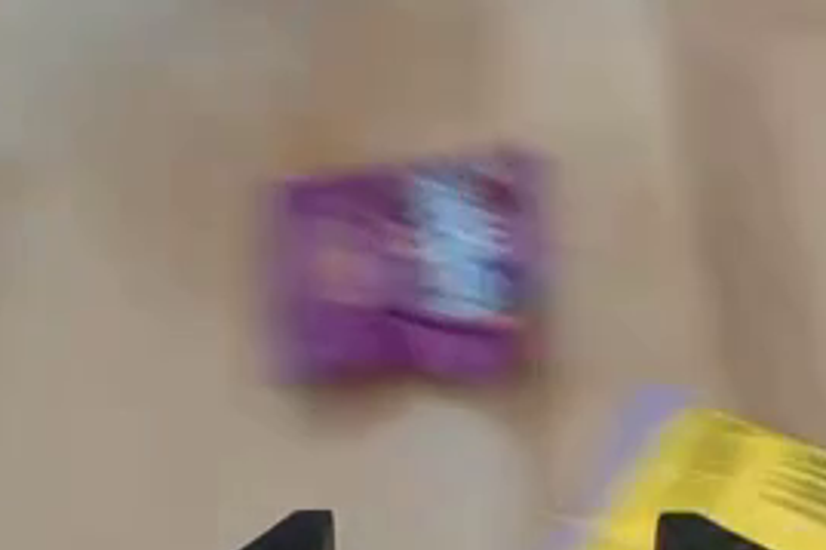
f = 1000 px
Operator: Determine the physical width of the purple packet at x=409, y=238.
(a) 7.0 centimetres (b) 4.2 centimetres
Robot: a
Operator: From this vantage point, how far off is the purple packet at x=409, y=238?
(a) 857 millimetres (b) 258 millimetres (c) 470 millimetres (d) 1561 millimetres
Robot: b
